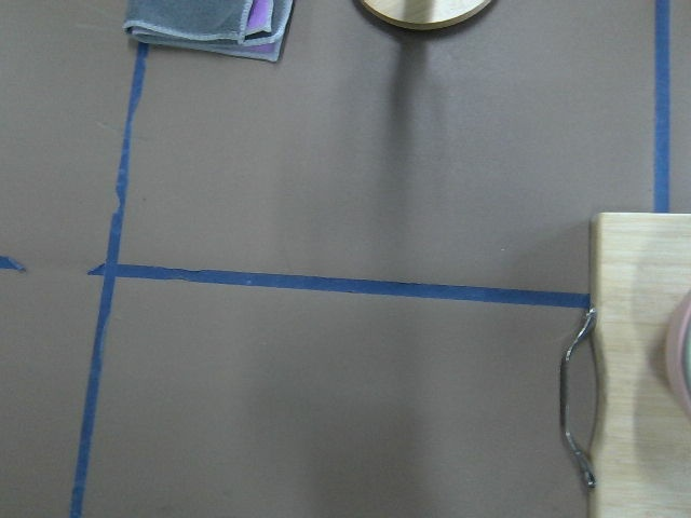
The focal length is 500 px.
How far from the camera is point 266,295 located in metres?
0.373

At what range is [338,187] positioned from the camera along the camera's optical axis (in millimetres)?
377

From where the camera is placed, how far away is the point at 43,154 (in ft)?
1.353

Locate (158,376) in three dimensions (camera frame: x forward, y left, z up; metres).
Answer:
(0.376, 0.142, -0.090)

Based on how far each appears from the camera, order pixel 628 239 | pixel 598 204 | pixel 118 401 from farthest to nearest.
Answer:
pixel 118 401 > pixel 598 204 > pixel 628 239

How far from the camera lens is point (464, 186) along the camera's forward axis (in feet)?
1.196

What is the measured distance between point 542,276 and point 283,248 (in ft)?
0.616

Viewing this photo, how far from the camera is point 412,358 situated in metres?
0.354

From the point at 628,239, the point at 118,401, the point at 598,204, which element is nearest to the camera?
the point at 628,239

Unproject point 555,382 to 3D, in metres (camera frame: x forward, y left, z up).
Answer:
(0.339, -0.142, -0.085)

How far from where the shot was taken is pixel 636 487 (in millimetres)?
311

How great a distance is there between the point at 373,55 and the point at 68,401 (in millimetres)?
355

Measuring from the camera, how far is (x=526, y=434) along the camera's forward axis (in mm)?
338

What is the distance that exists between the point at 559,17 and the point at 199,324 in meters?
0.355

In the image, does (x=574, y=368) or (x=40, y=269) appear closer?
(x=574, y=368)

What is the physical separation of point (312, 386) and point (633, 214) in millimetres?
249

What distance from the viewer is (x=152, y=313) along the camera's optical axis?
0.383 meters

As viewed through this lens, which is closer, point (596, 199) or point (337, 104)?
point (596, 199)

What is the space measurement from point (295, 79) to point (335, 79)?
3.2cm

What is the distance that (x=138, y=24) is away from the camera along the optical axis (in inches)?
15.56

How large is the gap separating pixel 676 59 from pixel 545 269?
0.590ft

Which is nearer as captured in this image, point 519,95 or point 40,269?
point 519,95

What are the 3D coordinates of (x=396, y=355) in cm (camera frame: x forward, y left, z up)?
(35.5, -3.5, -7.0)
